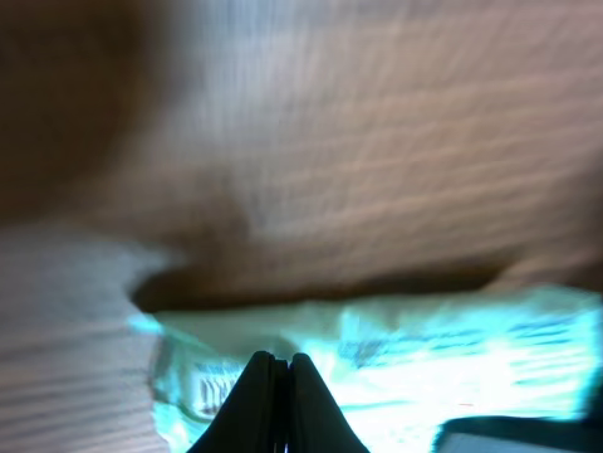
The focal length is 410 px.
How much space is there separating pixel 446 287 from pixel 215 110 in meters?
0.096

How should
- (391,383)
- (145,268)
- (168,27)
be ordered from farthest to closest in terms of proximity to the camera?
(391,383) → (145,268) → (168,27)

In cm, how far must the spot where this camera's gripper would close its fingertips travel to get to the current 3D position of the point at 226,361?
1.7

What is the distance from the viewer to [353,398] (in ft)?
0.382

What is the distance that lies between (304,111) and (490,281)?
0.095m

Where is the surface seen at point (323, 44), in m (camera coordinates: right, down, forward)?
(0.005, -0.038, 0.085)

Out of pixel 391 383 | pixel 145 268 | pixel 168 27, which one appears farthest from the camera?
pixel 391 383

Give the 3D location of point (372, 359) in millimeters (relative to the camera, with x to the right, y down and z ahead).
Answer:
(20, 37, 115)

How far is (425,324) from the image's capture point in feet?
0.382

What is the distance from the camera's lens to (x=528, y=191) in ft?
0.425

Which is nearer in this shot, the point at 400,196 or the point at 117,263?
the point at 117,263

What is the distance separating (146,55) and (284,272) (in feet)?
0.203

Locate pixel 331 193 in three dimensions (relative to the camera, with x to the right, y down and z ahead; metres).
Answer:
(0.007, -0.008, 0.103)

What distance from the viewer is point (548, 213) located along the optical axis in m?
0.138

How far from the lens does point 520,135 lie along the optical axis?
0.117m

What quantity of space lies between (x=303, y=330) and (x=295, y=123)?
5.3 centimetres

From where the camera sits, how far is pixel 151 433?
121 millimetres

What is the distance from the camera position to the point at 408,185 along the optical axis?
112mm

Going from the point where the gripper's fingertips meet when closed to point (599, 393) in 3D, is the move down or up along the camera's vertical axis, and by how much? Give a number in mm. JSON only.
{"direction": "down", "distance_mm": 18}

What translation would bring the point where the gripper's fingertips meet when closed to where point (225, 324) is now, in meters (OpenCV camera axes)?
(-0.014, -0.009, 0.009)

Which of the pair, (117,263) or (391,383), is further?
(391,383)

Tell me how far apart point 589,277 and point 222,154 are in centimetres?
15.7

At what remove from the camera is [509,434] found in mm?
122

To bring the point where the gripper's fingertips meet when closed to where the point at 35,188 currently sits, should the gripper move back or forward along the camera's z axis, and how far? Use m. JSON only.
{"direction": "back", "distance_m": 0.017}

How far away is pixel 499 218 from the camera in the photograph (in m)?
0.131

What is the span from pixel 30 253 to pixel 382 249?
88 millimetres

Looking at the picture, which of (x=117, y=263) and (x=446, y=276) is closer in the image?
(x=117, y=263)
